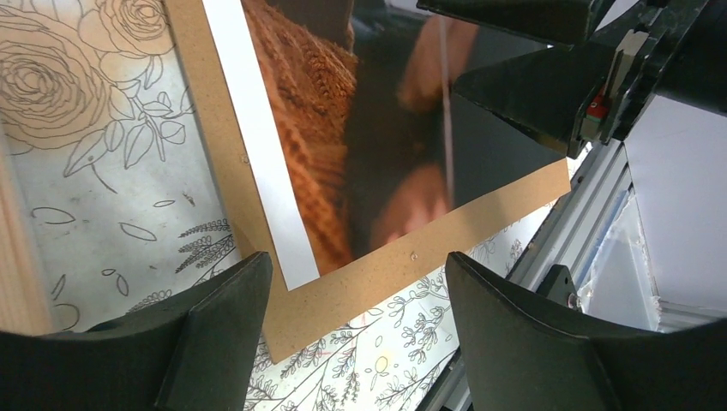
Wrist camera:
Prompt: Compute the lateral displacement of the brown board located at 429,249 from the center of the fingertips.
Response: 4.1 centimeters to the right

Prompt: If the gripper moves 8 centimeters in the direction it points, is it still short of the brown board located at 429,249, or not?
Response: no

